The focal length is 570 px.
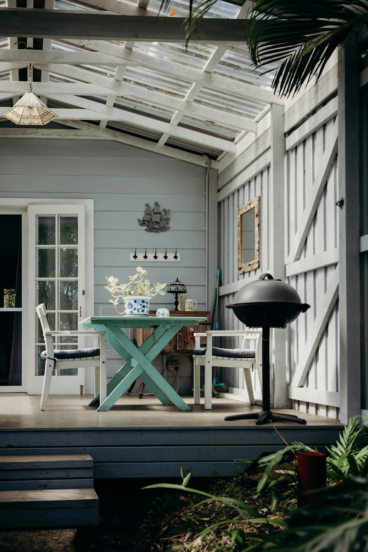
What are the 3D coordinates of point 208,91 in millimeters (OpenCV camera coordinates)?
(239, -1828, 5672)

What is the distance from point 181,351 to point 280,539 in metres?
4.78

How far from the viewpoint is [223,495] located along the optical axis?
11.2 feet

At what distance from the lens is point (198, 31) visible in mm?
3889

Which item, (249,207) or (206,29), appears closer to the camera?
(206,29)

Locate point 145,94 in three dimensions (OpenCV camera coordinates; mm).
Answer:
(-397, -1875, 5914)

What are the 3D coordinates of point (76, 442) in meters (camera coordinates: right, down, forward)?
(-0.67, 1.05, 3.59)

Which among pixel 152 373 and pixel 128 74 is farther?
pixel 128 74

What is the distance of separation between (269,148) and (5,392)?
425 centimetres

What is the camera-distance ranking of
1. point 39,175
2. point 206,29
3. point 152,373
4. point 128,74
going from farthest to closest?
point 39,175 → point 128,74 → point 152,373 → point 206,29

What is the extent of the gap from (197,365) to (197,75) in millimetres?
2654

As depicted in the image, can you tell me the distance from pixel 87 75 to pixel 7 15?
226cm

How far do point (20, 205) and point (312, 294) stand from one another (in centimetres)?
400

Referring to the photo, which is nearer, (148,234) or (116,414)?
(116,414)

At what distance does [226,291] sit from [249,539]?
435cm

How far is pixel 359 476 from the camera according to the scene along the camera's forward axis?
272 cm

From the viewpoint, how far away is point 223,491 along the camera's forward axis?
3.46 m

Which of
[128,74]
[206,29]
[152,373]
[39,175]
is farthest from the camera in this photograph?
[39,175]

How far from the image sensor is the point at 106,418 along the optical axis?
4145 millimetres

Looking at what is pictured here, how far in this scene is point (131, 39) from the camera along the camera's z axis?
3875mm

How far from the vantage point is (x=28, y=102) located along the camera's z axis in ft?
16.7

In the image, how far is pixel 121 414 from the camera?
4.45 meters

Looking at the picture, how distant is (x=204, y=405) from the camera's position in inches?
210
